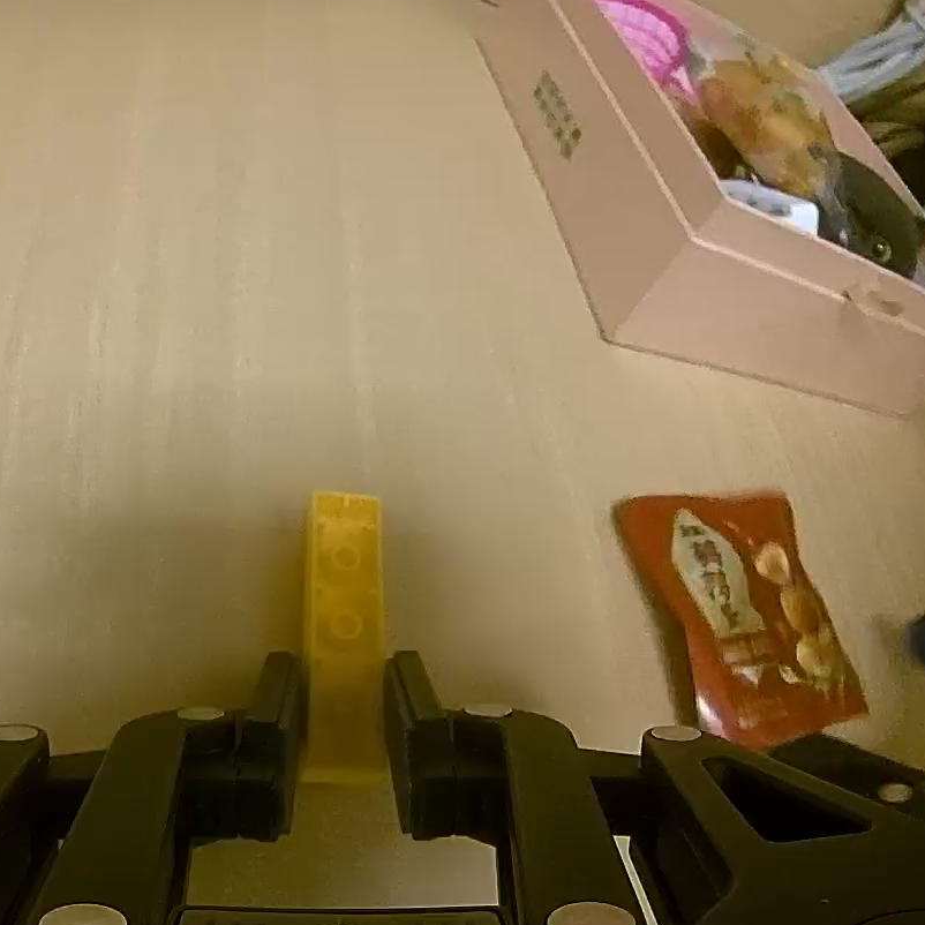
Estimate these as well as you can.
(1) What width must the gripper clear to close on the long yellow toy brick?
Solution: 1.5 centimetres.
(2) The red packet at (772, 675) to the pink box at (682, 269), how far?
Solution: 12.7 centimetres.
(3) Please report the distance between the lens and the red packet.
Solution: 21.0 centimetres.
